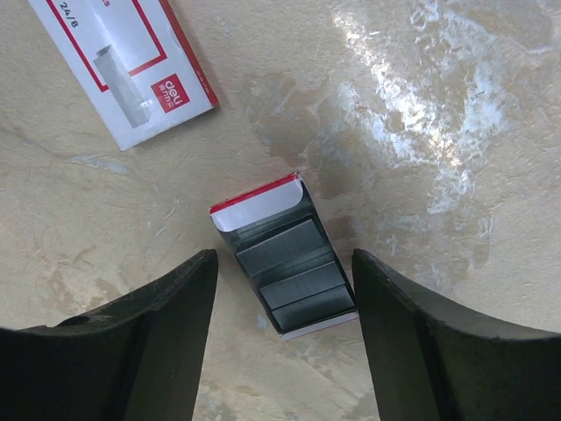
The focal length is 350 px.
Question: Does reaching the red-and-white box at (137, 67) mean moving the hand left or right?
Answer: left

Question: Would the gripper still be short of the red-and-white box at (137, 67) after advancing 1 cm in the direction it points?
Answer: yes

